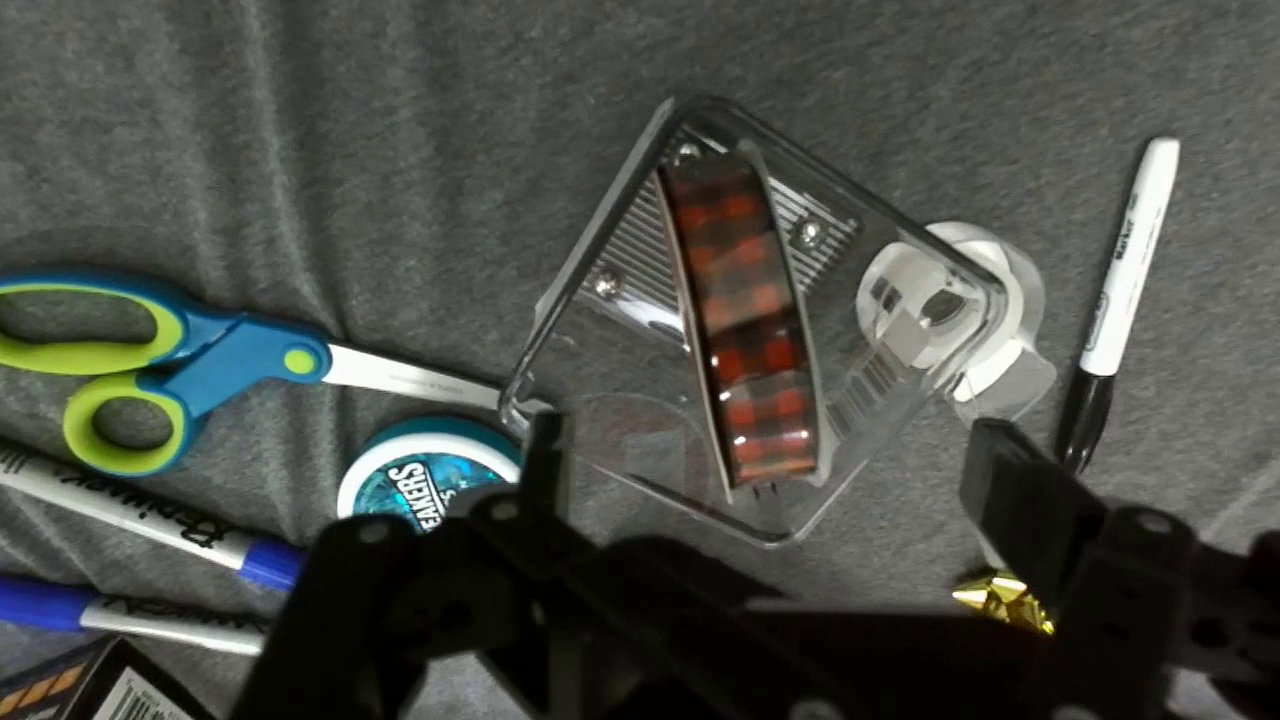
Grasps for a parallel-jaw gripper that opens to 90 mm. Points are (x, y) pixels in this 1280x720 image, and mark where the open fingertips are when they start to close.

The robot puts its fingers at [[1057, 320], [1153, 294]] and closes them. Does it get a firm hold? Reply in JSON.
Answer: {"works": true}

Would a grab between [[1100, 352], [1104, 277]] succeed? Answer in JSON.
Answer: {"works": false, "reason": "too_narrow"}

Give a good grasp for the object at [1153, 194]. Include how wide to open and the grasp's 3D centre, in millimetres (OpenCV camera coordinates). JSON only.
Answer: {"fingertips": [[1060, 320], [1144, 312]], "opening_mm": 33, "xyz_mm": [177, -18, 280]}

